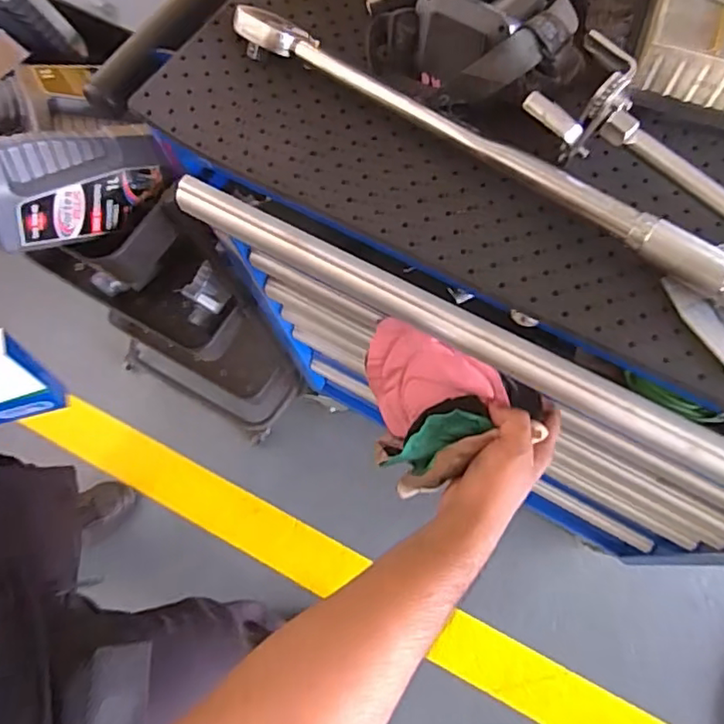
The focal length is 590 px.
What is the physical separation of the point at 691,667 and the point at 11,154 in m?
1.33

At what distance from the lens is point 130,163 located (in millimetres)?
635

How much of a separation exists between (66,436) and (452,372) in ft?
3.55

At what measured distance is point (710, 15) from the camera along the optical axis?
1.193ft

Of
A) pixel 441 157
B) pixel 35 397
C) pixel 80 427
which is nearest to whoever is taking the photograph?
pixel 441 157

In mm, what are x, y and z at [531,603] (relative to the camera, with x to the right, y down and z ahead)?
(334, 459, 1172)

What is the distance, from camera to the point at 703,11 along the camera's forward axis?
1.203ft

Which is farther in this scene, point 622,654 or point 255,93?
point 622,654

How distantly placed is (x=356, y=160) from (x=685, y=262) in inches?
9.08

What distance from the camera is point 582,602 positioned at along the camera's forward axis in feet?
3.79

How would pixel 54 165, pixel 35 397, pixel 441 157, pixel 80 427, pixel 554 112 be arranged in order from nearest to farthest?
1. pixel 554 112
2. pixel 441 157
3. pixel 54 165
4. pixel 35 397
5. pixel 80 427

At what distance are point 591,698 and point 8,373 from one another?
3.549ft

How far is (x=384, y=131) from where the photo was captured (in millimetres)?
422

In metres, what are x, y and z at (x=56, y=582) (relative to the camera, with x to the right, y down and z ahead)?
(-0.270, 0.192, 0.573)

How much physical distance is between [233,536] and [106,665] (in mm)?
778

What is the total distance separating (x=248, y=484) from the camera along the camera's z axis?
1.31 meters

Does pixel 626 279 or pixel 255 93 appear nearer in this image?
pixel 626 279

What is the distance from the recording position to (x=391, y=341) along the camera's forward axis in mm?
506

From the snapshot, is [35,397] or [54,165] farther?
[35,397]

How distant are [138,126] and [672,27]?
0.53 meters

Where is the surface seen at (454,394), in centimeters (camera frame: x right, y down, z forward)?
(8.1, 2.4, 49.8)

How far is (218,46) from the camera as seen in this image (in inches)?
17.77

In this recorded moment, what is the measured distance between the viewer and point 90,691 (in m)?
0.48
